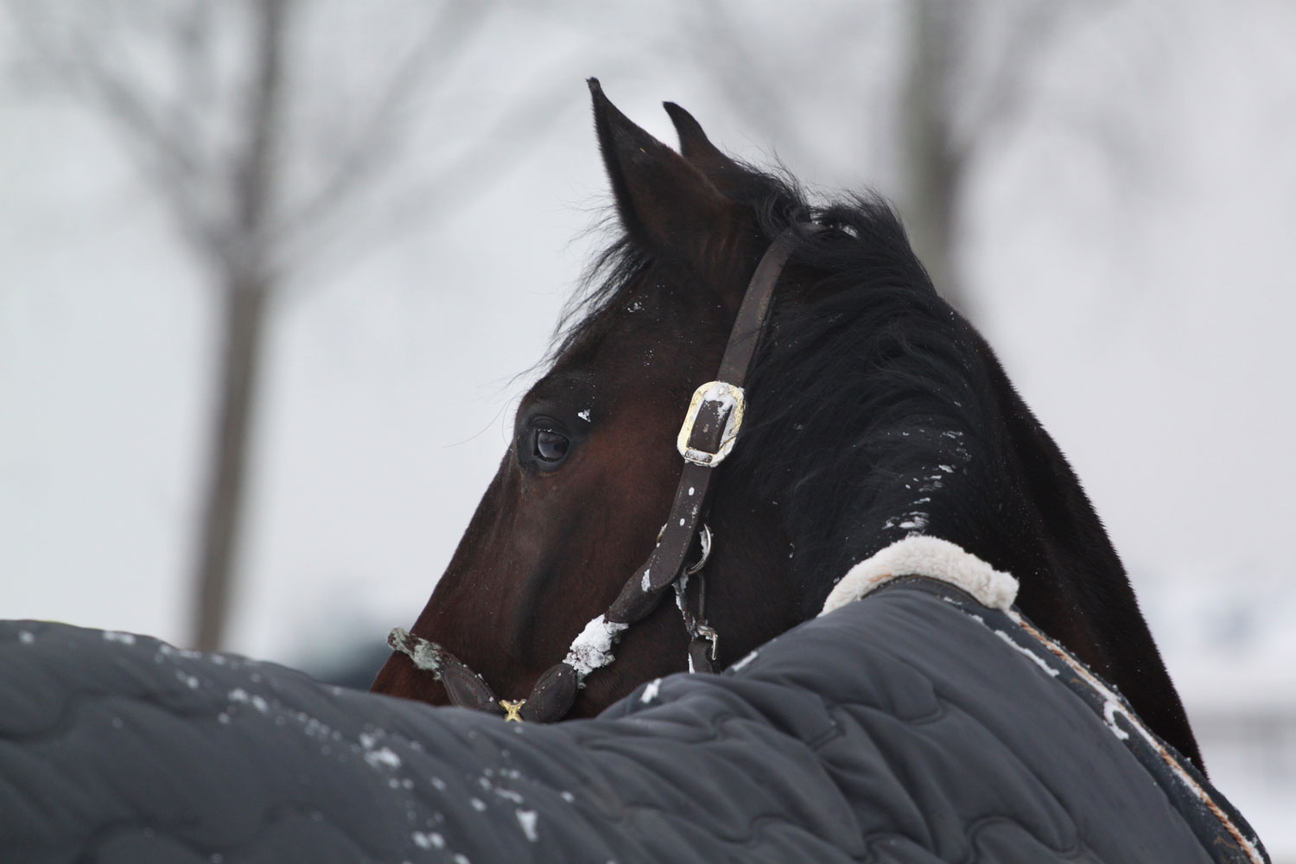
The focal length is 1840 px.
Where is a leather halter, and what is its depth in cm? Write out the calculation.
Location: (671, 543)
Edges: (516, 718), (819, 228)
Size in pixels = √((819 − 516)² + (718 − 228)²) = 576 px
Physical size ≈ 52.3 cm
Distance from the camera = focal length × physical size / size in pixels = 1840 × 52.3 / 576 = 167.1 cm
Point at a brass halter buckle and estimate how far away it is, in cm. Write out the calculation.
Location: (731, 422)
Edges: (694, 464), (728, 384)
Size in pixels = √((728 − 694)² + (464 − 384)²) = 87 px
Physical size ≈ 7.9 cm
Distance from the camera = focal length × physical size / size in pixels = 1840 × 7.9 / 87 = 167.1 cm
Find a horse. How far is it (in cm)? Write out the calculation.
Location: (793, 467)
Edges: (495, 474), (1052, 441)
Size in pixels = √((1052 − 495)² + (474 − 441)²) = 558 px
Physical size ≈ 51.9 cm
Distance from the camera = focal length × physical size / size in pixels = 1840 × 51.9 / 558 = 171.1 cm
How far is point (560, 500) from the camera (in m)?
1.759
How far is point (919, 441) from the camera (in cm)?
156.8
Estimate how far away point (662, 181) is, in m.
1.778
